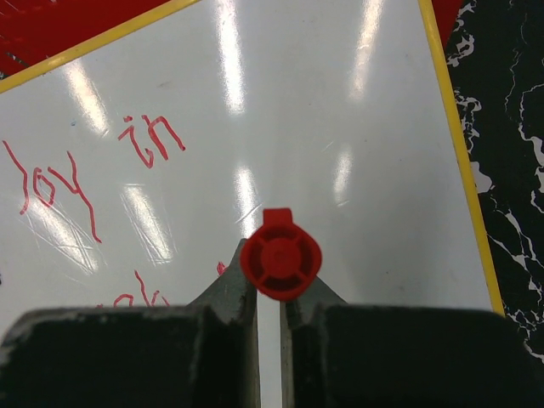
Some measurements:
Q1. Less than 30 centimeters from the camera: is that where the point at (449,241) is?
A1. Yes.

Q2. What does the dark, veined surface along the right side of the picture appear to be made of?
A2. Marble or a marble-patterned material

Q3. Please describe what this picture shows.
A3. The picture shows a dark gripper with a red, round-ended object between its fingers, above a glossy white board with yellow edging and red handwriting, beside a black surface with white veins.

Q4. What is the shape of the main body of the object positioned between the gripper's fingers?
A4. Round, with a small tab

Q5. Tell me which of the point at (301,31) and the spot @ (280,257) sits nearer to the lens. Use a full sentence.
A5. Comparing the point at (301,31) and the spot @ (280,257), the smaller distance from the camera belongs to the spot @ (280,257).

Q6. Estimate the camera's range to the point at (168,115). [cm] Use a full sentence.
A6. In this image, the depth of the point at (168,115) is roughly 20.6 centimeters.

